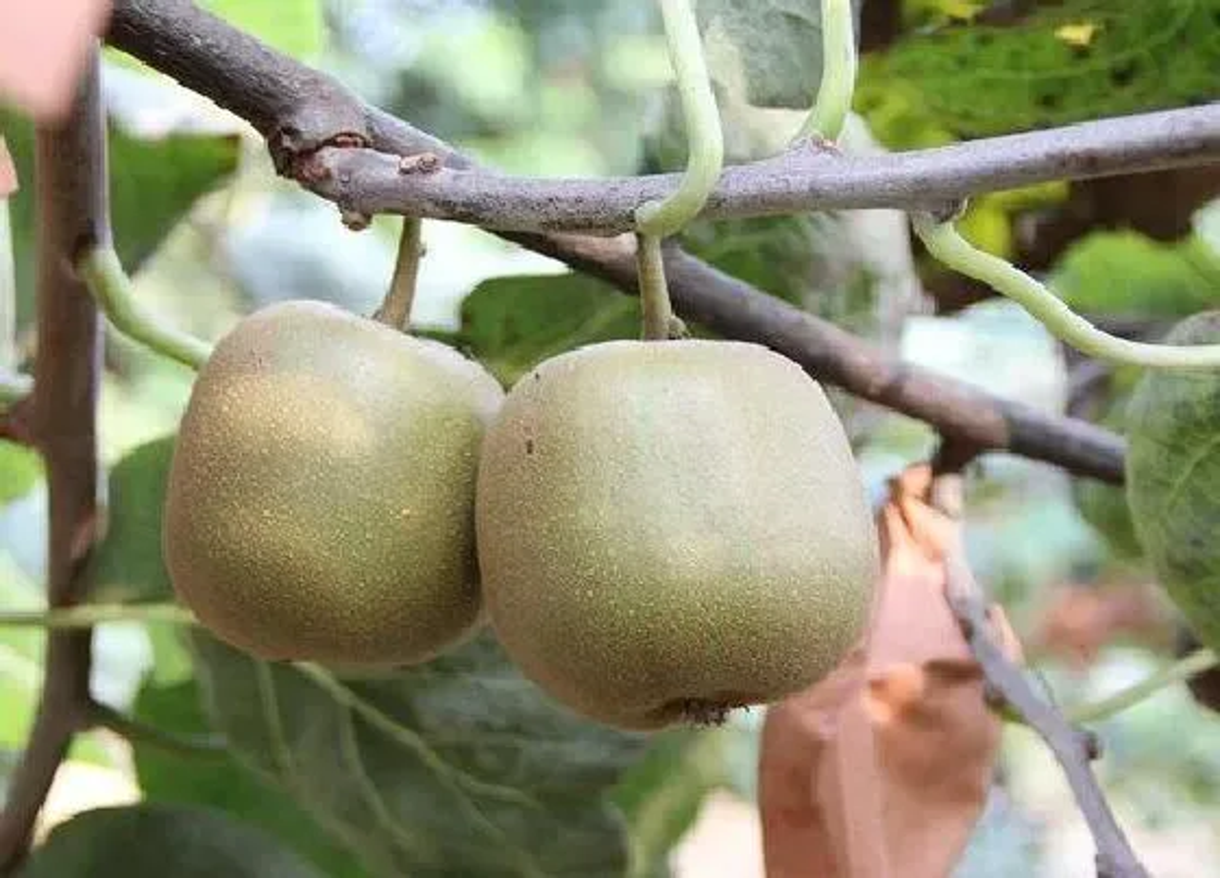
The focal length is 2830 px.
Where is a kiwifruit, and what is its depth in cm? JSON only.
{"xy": [674, 532], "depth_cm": 37.2}
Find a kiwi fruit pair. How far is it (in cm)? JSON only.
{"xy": [532, 506], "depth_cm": 37.9}
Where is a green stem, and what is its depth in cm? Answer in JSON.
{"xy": [133, 312], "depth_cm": 43.0}
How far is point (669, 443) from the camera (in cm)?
37.6
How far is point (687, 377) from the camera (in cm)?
38.1
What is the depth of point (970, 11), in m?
0.582
